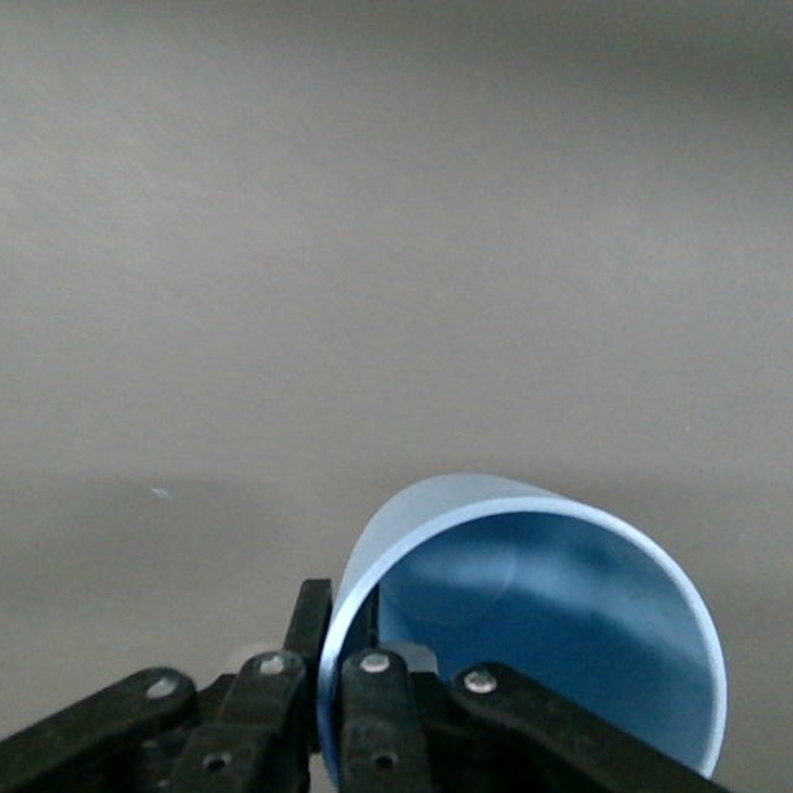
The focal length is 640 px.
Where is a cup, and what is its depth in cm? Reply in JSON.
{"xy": [542, 636], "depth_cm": 19.4}
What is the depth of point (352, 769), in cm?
8.6
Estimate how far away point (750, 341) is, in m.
0.401
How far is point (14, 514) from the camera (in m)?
0.377
